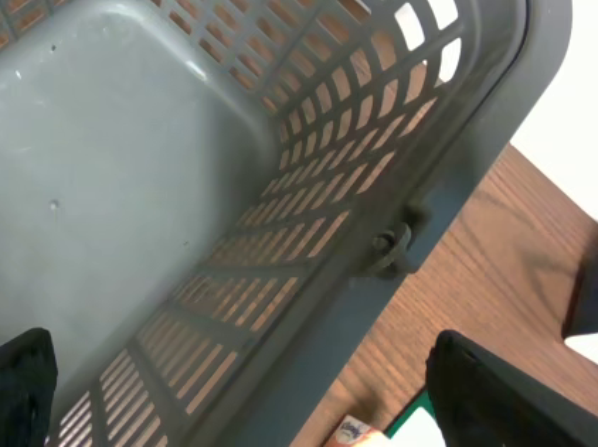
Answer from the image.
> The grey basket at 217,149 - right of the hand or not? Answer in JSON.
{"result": false}
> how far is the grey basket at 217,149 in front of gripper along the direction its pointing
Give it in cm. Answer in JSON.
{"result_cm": 31.2}
